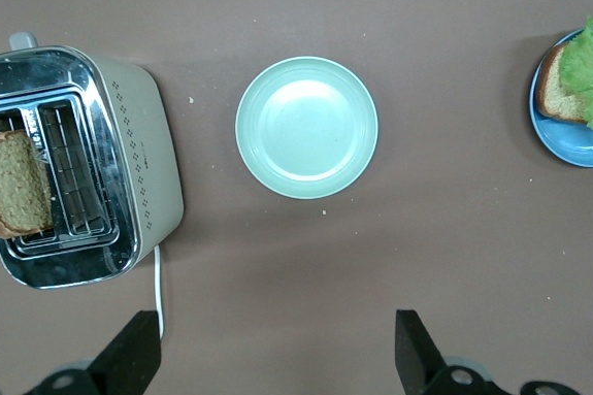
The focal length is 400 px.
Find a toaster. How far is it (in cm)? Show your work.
Position in the image: (91, 113)
Edge pixels: (51, 47), (102, 279)
Size in pixels = sqrt((102 - 51)**2 + (279 - 47)**2) = 238 px
Real size ~ 24.5 cm
Distance = focal length * real size / size in pixels = 400 * 24.5 / 238 = 41.2 cm
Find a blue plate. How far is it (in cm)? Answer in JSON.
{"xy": [577, 144], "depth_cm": 57.6}
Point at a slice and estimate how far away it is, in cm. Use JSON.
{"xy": [10, 193], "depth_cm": 38.8}
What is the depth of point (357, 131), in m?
0.57
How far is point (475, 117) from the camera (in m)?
0.58
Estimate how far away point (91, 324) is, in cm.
62.5
